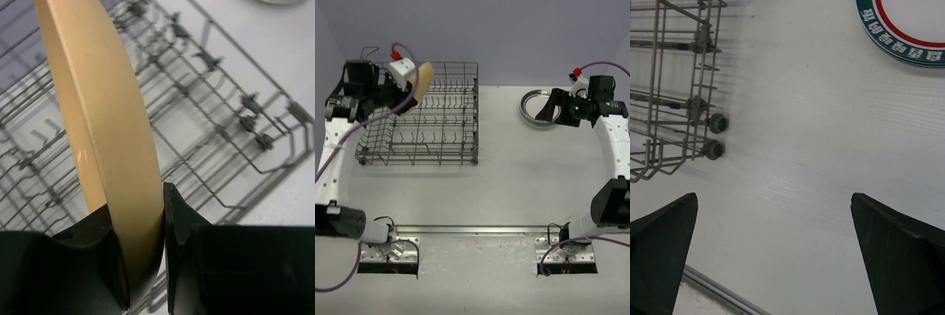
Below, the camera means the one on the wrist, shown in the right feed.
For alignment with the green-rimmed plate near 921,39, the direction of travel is right.
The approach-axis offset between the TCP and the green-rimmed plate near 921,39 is 22.0 centimetres.
